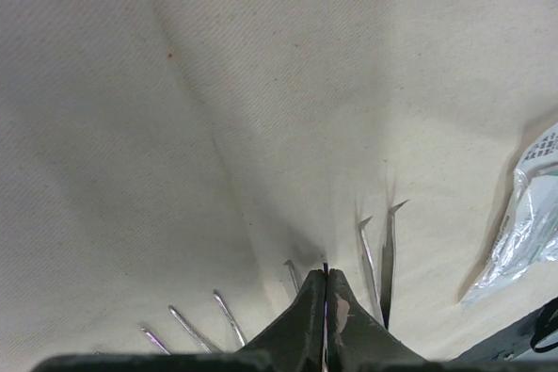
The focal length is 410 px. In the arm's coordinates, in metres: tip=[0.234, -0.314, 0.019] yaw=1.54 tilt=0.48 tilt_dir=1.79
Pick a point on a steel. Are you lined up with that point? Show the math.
Steel: pixel (220, 301)
Going straight down, the gripper lands at: (319, 267)
Error right in the image ≈ -0.038 m
Error up in the image ≈ 0.002 m
Image right, in the arm's axes = (cos(yaw), sin(yaw)) = (cos(1.54), sin(1.54)) = (0.031, 1.000)
Image up, in the arm's axes = (-sin(yaw), cos(yaw)) = (-1.000, 0.031)
Move = error right × image right + error up × image up = -0.038 × (0.031, 1.000) + 0.002 × (-1.000, 0.031) = (-0.003, -0.038) m
Target = tip + move = (0.234, -0.314) + (-0.003, -0.038) = (0.231, -0.352) m
Distance to move = √((-0.003)² + (-0.038)²) = 0.038 m
Lined up (within 0.02 m)? 0.038 ≥ 0.02, so no
